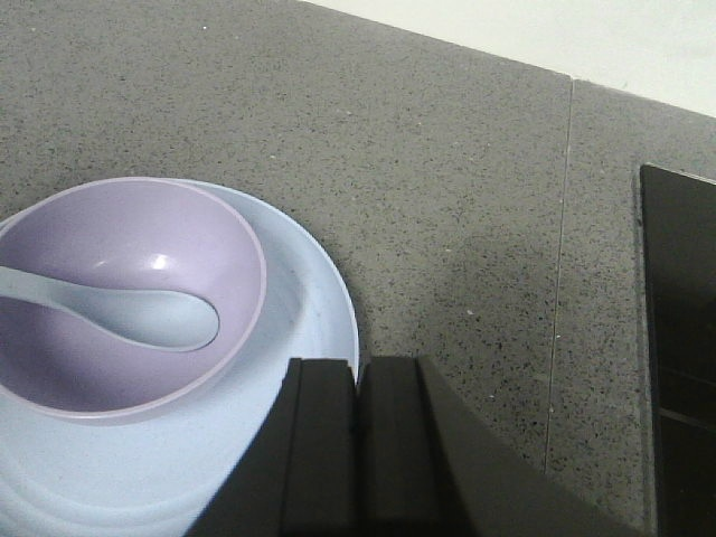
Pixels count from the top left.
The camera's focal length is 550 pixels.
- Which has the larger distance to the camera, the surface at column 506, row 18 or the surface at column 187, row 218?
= surface at column 506, row 18
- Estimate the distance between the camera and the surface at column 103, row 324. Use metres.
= 0.290
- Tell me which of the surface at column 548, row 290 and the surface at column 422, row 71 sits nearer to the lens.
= surface at column 548, row 290
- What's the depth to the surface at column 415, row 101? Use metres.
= 0.476
